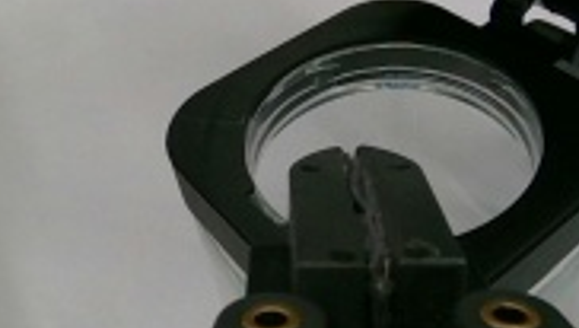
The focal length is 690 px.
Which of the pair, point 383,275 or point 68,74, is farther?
point 68,74

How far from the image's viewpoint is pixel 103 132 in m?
0.262

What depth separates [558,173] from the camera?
0.404 feet

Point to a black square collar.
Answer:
(396, 119)

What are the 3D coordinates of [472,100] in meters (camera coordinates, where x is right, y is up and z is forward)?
(0.041, 0.014, 0.156)

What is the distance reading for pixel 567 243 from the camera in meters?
0.110

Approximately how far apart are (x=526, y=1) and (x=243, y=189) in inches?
3.20

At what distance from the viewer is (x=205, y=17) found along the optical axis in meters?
0.309

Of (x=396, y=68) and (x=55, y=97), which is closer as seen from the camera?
(x=396, y=68)

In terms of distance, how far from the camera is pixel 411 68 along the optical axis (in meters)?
0.158

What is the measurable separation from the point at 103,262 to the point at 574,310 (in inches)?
5.56

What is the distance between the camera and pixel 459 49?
0.498 feet

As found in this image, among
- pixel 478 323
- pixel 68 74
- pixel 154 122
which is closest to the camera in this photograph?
pixel 478 323

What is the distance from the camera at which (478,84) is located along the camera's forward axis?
0.498ft

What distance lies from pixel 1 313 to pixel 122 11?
0.518ft

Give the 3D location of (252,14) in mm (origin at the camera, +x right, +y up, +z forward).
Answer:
(-16, 66, 306)

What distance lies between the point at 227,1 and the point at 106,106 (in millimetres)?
80

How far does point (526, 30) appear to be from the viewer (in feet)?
0.503
